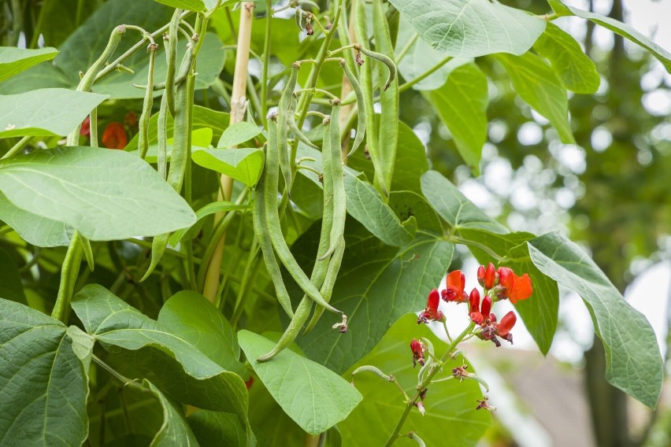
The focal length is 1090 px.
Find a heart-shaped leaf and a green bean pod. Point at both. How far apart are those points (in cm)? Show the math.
Heart-shaped leaf: at (301, 386), depth ≈ 99.9 cm
Green bean pod: at (276, 219), depth ≈ 102.9 cm
Gap across the image ≈ 15.4 cm
Depth gap = 102.9 − 99.9 = 3.0 cm
Distance = √(gap across the image² + depth gap²) = √(15.4² + 3.0²) = 15.7 cm
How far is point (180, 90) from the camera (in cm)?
103.2
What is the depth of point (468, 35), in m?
1.06
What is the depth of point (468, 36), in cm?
106.4
